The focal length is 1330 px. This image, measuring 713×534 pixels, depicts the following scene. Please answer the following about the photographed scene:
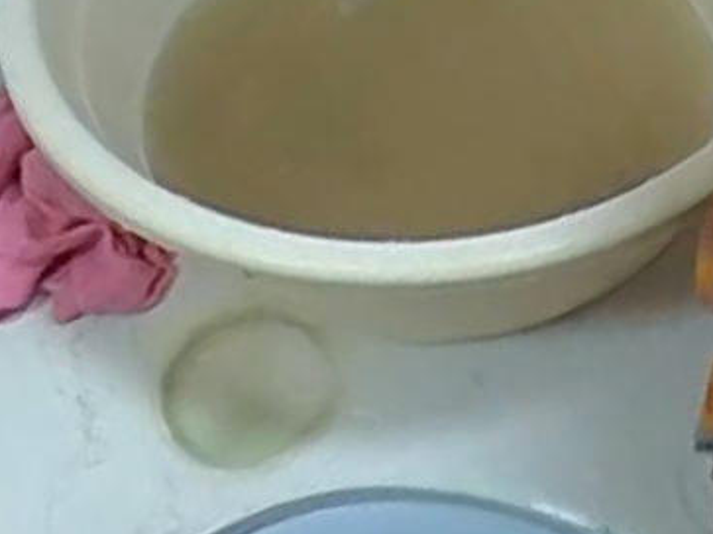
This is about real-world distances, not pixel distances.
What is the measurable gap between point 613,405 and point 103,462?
0.209m

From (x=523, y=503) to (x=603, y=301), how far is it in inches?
3.52

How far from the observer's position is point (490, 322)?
1.840ft

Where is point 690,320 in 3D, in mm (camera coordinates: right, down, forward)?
(136, 22, 535)

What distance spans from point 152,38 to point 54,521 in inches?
9.61

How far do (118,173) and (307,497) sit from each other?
0.155m

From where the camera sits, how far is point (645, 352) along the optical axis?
21.18 inches

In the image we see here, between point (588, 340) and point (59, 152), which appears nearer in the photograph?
point (59, 152)

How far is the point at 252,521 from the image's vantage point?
54.1 centimetres

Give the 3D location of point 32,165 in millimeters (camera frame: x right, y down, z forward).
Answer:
(-139, -44, 577)

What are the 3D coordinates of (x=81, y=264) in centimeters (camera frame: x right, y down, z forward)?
(-12.1, -0.2, 59.3)

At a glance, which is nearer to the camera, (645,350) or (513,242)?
(513,242)

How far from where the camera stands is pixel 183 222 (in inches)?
18.54

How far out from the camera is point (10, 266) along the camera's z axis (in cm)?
58.3

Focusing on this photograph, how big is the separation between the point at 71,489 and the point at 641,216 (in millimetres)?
258

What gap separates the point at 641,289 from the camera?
54.7 centimetres

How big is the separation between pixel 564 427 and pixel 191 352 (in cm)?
16.1

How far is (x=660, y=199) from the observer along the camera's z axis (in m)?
0.449

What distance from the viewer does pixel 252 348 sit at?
0.571 m

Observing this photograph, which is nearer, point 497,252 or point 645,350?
point 497,252

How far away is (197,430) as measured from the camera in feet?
1.824
